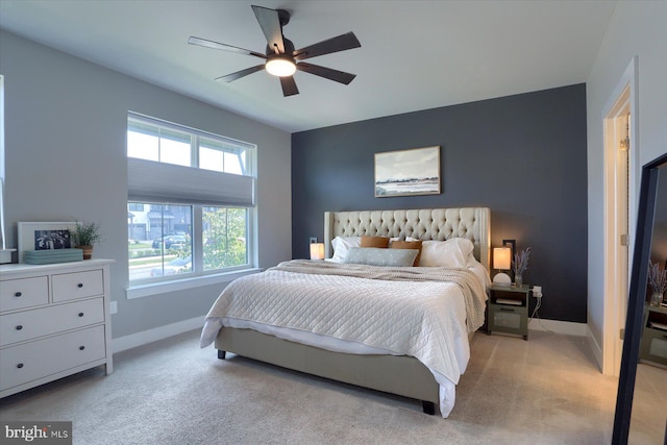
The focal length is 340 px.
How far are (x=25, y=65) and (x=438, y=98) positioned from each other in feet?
13.0

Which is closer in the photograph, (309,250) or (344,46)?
(344,46)

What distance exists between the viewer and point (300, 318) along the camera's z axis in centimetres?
253

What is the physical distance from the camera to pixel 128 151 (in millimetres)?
3443

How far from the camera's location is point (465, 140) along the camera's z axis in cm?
420

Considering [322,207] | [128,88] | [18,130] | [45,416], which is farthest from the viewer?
[322,207]

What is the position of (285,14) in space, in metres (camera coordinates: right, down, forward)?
(-0.34, -1.44, 2.32)

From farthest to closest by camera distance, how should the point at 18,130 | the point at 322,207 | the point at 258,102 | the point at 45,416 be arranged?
the point at 322,207 → the point at 258,102 → the point at 18,130 → the point at 45,416

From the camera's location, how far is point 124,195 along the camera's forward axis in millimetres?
3336

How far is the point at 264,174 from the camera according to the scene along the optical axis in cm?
495

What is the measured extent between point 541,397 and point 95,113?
4.35 metres

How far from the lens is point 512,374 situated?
8.78 ft

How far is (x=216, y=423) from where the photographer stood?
6.71ft

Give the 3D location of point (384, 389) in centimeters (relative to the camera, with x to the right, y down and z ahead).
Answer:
(34, 112, 225)

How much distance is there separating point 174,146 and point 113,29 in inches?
58.0

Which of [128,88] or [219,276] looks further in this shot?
[219,276]

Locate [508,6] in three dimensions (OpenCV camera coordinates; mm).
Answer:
(1182, -1461, 2271)

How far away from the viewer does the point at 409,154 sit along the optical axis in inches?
178

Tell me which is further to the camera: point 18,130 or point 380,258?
point 380,258

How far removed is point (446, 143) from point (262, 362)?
3.35 m

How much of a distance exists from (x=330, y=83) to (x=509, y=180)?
2355 mm

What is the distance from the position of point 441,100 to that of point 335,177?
6.05ft

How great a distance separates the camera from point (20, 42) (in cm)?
265
